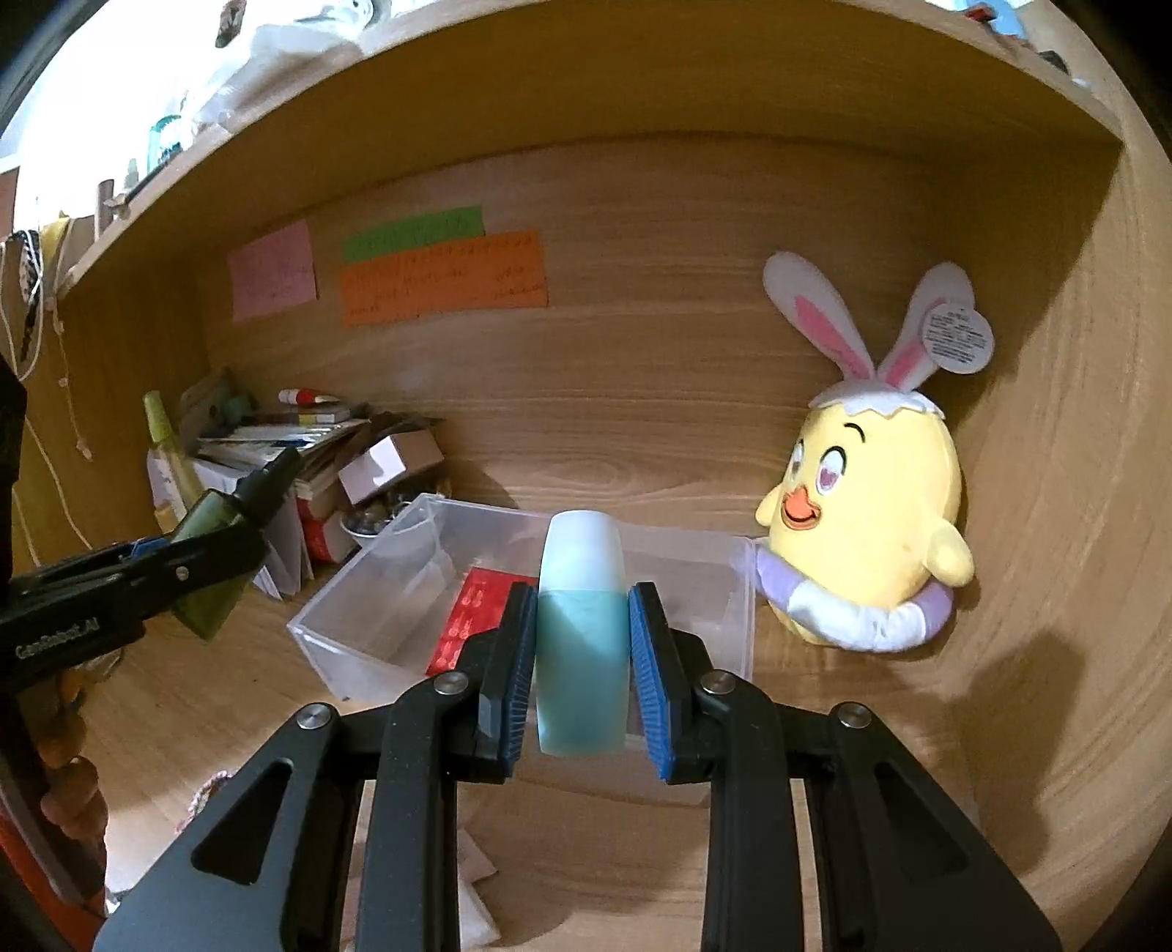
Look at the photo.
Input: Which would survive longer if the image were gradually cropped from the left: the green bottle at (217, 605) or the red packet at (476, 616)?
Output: the red packet
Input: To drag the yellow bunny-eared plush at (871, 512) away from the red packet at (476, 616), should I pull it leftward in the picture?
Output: no
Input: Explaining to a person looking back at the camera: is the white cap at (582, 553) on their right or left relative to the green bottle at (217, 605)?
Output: left
